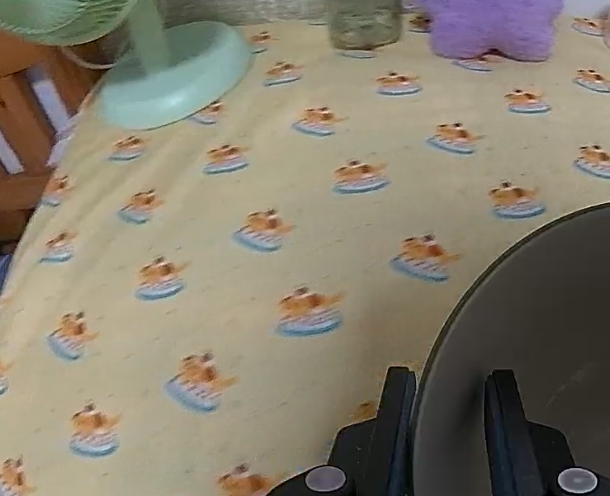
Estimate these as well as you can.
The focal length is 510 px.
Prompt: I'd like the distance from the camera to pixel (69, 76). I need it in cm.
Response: 59.5 cm

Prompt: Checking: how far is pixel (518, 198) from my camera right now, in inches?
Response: 13.2 in

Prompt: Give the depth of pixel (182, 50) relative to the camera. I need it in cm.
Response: 50.6 cm

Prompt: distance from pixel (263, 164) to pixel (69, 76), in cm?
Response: 37.9 cm

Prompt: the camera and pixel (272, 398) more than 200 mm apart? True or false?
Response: true

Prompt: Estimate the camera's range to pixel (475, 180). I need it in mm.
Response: 353 mm

